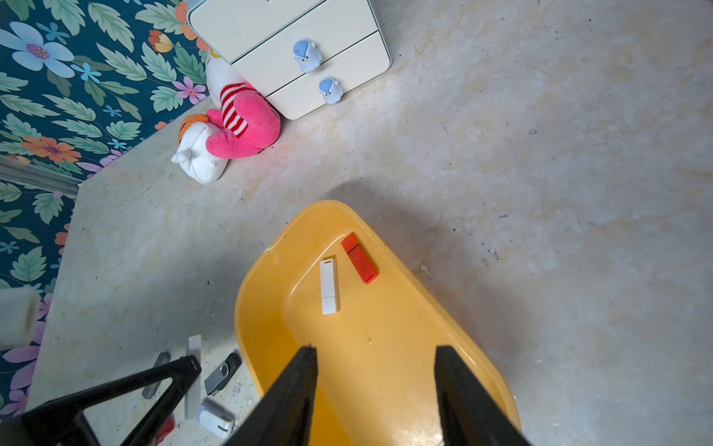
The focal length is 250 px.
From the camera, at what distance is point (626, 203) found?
20.8cm

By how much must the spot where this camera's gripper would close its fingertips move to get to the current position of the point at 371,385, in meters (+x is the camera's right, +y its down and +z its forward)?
(0.005, 0.101, 0.148)

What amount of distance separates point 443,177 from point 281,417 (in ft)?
0.831

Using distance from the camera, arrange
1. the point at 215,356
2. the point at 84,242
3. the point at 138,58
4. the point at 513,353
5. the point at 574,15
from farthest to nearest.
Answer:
the point at 84,242 > the point at 138,58 > the point at 215,356 > the point at 574,15 > the point at 513,353

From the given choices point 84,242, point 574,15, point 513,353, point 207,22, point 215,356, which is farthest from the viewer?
point 84,242

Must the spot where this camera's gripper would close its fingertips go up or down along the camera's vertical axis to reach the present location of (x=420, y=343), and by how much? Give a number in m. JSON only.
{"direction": "down", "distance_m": 0.060}

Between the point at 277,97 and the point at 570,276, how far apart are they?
378 mm

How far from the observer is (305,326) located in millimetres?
287

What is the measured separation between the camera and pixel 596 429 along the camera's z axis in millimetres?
180

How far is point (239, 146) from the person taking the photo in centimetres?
36.4

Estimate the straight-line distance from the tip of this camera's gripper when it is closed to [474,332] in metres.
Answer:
0.167

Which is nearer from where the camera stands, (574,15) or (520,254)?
(520,254)

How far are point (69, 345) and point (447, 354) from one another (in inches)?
28.71

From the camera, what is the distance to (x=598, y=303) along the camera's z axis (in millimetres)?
197

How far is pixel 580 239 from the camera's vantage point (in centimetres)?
21.3

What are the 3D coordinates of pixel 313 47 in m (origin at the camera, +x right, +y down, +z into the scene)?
(-0.059, -0.182, 0.285)

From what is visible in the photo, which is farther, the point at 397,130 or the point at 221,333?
the point at 221,333

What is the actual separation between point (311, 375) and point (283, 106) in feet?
1.144

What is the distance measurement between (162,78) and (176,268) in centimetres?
36.2

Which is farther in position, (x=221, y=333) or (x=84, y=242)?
(x=84, y=242)

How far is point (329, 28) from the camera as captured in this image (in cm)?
27.7

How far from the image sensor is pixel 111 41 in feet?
1.422

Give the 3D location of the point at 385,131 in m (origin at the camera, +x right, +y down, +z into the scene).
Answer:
(0.025, -0.103, 0.320)

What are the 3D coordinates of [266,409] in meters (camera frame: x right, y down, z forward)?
(-0.025, 0.045, 0.063)

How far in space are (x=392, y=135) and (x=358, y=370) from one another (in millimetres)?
251

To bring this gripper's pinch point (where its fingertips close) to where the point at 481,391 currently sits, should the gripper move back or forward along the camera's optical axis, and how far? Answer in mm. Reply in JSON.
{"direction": "back", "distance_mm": 25}

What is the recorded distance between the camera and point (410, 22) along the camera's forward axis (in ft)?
1.161
